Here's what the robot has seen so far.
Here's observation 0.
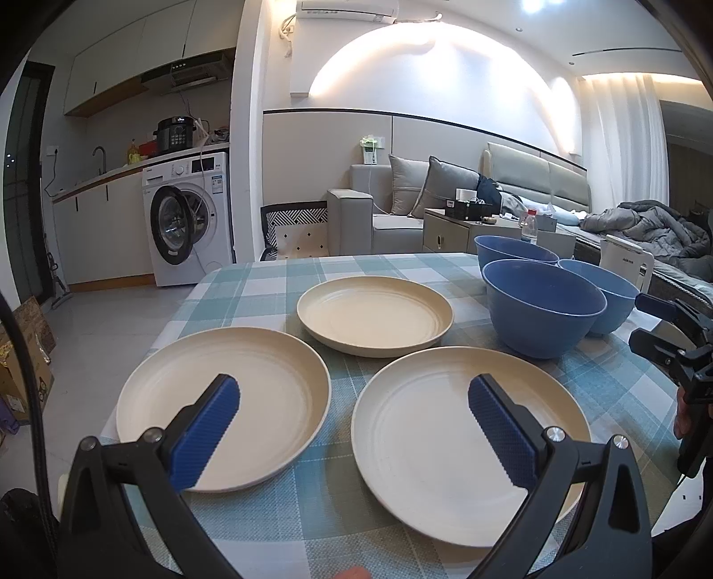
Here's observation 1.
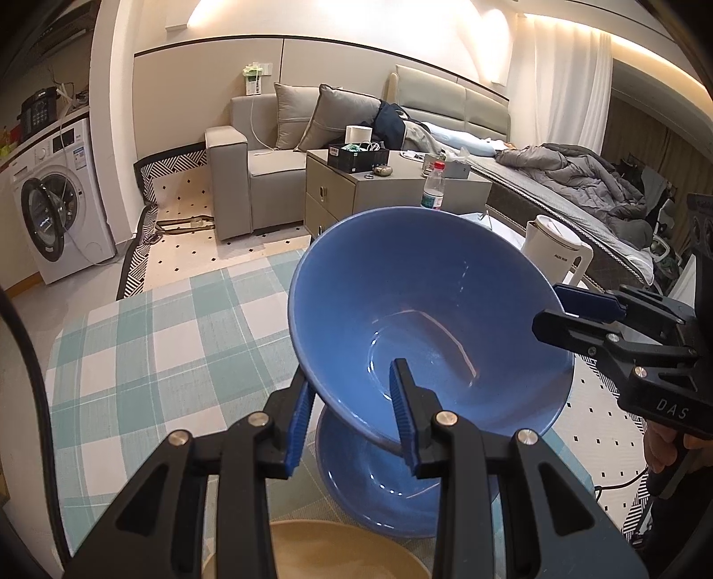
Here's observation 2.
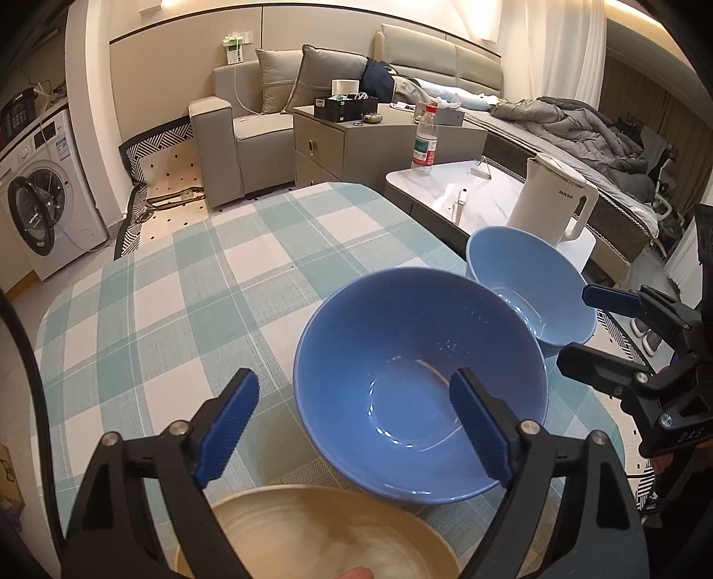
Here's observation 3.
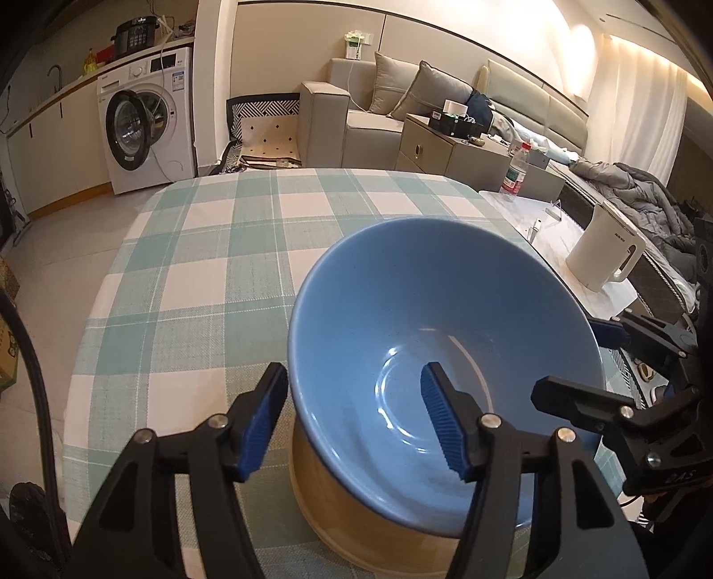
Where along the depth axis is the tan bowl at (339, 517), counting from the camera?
13.2 centimeters.
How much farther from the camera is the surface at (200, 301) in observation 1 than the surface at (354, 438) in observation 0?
22.8 centimeters.
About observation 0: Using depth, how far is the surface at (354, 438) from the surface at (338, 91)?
237.5 centimeters.
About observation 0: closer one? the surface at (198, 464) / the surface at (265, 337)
The surface at (198, 464).
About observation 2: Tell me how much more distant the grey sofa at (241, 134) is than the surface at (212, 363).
81.6 centimeters.
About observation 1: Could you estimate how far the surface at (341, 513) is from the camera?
20.5 centimeters.
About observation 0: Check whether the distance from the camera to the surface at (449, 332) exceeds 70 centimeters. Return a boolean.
False
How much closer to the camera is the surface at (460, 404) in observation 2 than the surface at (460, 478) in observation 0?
5.0 centimeters.
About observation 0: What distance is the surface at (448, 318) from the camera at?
32.6 centimeters.
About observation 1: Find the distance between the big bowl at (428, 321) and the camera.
20.5 centimeters.
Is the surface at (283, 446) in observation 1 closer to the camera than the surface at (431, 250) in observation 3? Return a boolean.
True
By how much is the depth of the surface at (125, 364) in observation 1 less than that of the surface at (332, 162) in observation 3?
104.8 centimeters.
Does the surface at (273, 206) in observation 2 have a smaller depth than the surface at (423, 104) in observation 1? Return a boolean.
True
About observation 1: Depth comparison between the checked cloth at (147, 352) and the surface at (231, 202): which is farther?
The surface at (231, 202).
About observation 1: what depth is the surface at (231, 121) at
136.2 centimeters.
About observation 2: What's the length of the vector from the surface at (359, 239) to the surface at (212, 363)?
25.6 centimeters.
